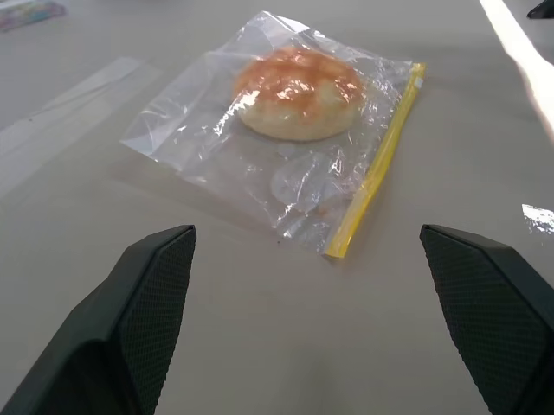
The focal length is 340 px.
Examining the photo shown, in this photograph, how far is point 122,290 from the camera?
0.064m

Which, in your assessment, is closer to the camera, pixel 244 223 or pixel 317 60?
pixel 244 223

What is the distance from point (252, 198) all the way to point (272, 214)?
0.054 feet

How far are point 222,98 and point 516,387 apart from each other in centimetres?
24.4

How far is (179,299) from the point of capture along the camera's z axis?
0.279 feet

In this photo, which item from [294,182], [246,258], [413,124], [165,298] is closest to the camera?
[165,298]

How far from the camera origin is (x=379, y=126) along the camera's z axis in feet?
0.784

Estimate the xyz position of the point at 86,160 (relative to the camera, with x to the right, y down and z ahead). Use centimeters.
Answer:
(-12.1, -3.4, 21.7)

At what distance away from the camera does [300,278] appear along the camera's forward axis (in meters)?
0.159

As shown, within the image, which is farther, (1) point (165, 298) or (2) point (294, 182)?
(2) point (294, 182)

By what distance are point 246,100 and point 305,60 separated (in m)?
0.051

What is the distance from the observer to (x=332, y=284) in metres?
0.157

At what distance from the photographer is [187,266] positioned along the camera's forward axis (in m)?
0.094

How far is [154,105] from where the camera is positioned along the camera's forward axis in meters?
0.248

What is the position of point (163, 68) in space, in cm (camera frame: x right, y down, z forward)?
(-9.8, -12.6, 29.5)

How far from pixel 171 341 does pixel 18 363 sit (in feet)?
0.303

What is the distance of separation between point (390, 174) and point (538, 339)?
0.157 m

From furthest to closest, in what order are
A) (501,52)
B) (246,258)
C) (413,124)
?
(501,52) → (413,124) → (246,258)

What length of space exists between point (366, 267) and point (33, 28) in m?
0.433

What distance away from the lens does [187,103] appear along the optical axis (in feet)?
0.822

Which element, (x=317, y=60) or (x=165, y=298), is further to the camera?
(x=317, y=60)

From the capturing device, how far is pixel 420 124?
9.52 inches

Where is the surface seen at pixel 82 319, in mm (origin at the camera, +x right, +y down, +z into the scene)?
(-33, 18, 59)
